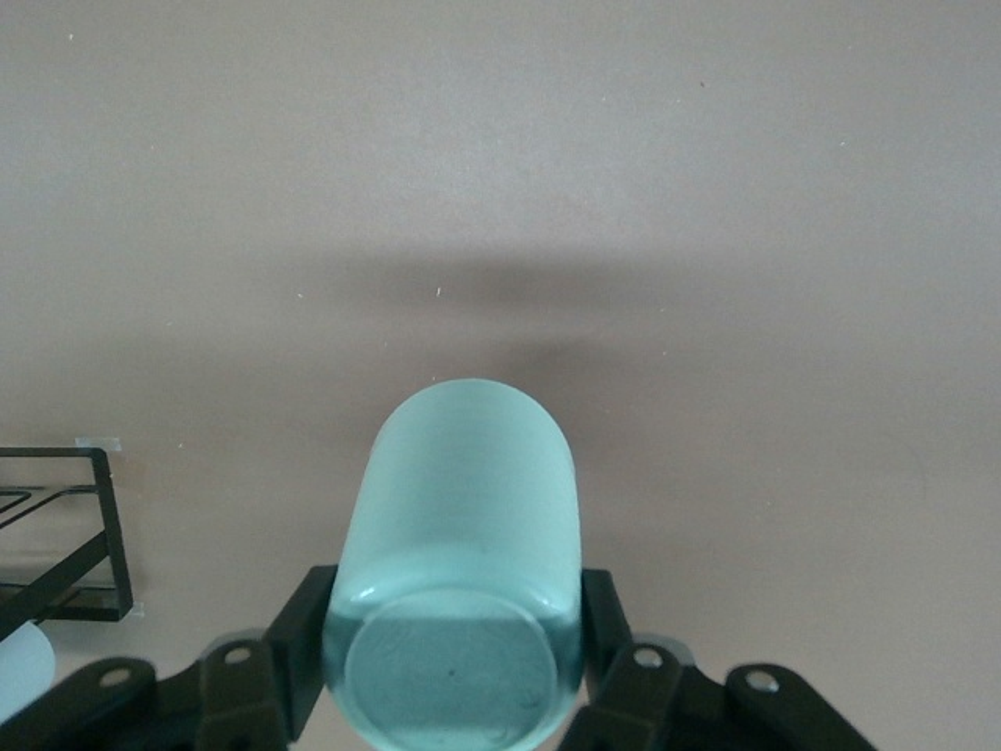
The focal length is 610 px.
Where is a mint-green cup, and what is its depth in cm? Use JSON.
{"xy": [454, 625], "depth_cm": 12.2}
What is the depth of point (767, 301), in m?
0.38
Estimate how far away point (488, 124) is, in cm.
35.5
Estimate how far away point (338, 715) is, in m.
0.47
